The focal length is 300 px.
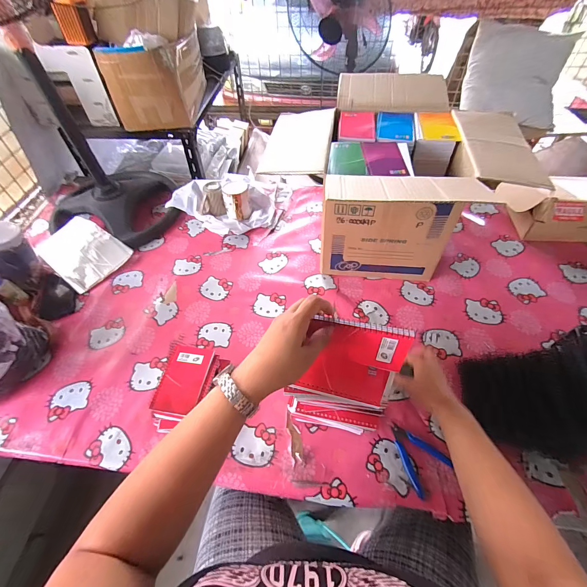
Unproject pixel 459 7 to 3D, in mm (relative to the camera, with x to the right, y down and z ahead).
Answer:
(692, -1192, 1269)

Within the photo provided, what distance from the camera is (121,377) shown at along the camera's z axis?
642 mm

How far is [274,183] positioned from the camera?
1060 mm

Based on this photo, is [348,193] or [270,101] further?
[270,101]

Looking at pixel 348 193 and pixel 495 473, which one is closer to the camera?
pixel 495 473

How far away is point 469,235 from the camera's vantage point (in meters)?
0.876

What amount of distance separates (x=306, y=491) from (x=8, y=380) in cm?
62.2

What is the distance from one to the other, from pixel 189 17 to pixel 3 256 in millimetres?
852

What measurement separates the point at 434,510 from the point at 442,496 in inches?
1.06

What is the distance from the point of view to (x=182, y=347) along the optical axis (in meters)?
0.610

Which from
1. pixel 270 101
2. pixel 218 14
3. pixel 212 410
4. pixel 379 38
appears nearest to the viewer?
pixel 212 410

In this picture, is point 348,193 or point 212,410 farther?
point 348,193

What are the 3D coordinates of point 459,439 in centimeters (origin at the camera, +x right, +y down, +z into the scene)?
(24.1, 21.1, 44.0)

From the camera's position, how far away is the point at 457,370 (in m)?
0.634

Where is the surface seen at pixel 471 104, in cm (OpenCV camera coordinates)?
(85.6, -91.0, 146.5)

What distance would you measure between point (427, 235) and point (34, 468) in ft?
4.274

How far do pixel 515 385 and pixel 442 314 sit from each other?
0.706 feet

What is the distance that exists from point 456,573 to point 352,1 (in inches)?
66.69

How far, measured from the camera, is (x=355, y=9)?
117.5cm

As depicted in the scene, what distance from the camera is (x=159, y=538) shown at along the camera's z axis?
0.914ft

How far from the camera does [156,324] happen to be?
0.725 metres

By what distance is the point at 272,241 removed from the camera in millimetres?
899

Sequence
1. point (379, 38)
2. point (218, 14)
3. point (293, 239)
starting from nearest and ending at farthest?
point (293, 239) → point (379, 38) → point (218, 14)
